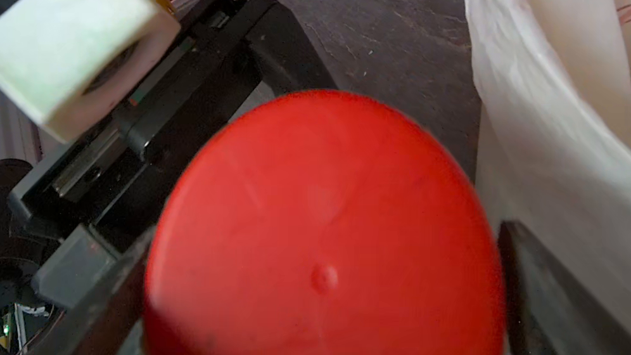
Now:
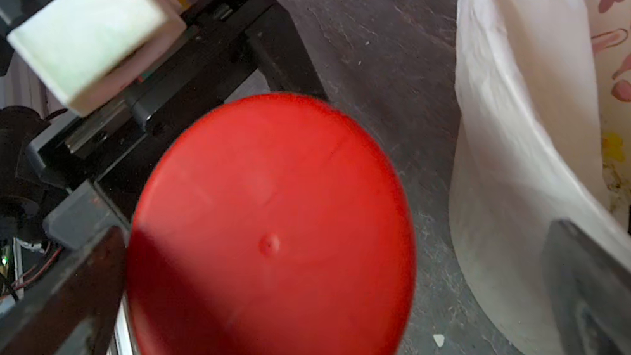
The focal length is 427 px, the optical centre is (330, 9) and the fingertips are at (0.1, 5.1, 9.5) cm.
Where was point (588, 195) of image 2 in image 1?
out of view
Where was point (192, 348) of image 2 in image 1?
out of view
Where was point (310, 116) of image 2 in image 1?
[345, 111]
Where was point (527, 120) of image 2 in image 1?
[571, 100]
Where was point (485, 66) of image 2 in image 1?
[511, 50]
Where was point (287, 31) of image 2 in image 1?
[292, 31]
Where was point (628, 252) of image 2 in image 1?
out of view
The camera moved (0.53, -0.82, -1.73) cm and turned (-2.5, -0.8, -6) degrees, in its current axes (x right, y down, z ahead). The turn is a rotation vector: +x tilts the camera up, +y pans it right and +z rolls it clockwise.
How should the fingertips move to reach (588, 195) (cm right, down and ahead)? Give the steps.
Same point in image 1: out of view, so can't triangulate
Depth ≈ 14.0 cm
Right of the camera ≈ 8.5 cm
Down from the camera ≈ 5.7 cm
Offset = (right, down, depth) − fingertips = (8.5, 5.7, 14.0) − (0.1, 5.1, 9.5) = (8.4, 0.6, 4.5) cm
If I closed now, would that point be between the fingertips? no
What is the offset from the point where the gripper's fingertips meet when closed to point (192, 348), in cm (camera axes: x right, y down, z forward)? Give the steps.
Same point in image 1: out of view, so can't triangulate
Depth ≈ 8.5 cm
Right of the camera ≈ -2.8 cm
Down from the camera ≈ 6.3 cm
Offset = (right, down, depth) − fingertips = (-2.8, 6.3, 8.5) − (0.1, 5.1, 9.5) = (-2.9, 1.2, -1.0) cm
If I closed now, would that point be between the fingertips? maybe
